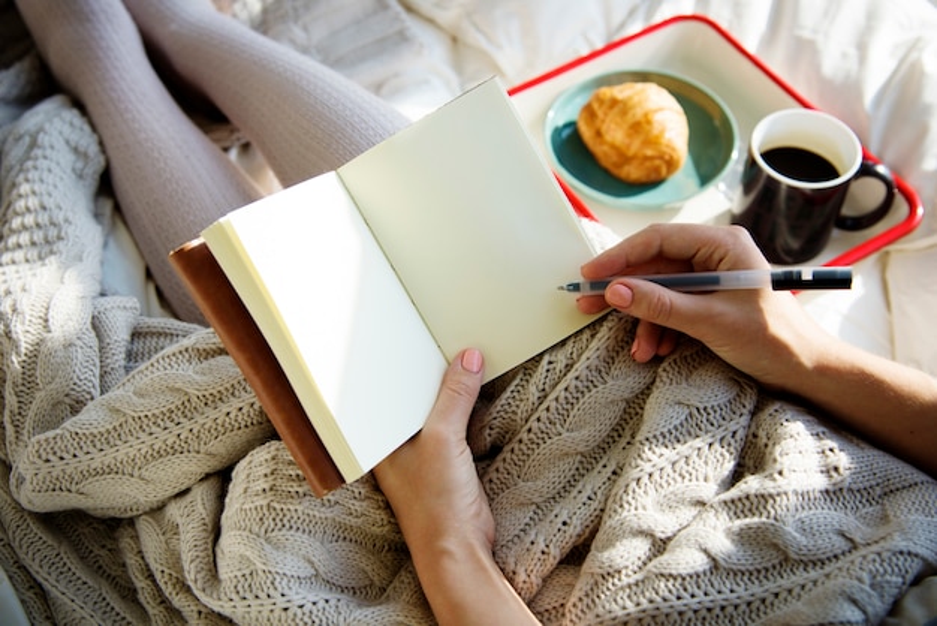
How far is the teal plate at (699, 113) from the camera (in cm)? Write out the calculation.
Edge pixels: (544, 139), (738, 139)
True size ~ 23.1 cm
Size in pixels = 738 - 544 = 194 px
Focal length ~ 730 px
Distance from the camera = focal length * true size / size in pixels = 730 * 23.1 / 194 = 86.9 cm
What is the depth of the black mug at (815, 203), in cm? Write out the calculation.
Edge pixels: (738, 190), (895, 190)
True size ~ 16.1 cm
Size in pixels = 895 - 738 = 157 px
Distance from the camera = focal length * true size / size in pixels = 730 * 16.1 / 157 = 74.9 cm
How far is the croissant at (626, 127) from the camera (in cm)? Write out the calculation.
Edge pixels: (576, 128), (689, 128)
True size ~ 12.7 cm
Size in pixels = 689 - 576 = 113 px
Distance from the camera = focal length * true size / size in pixels = 730 * 12.7 / 113 = 82.0 cm
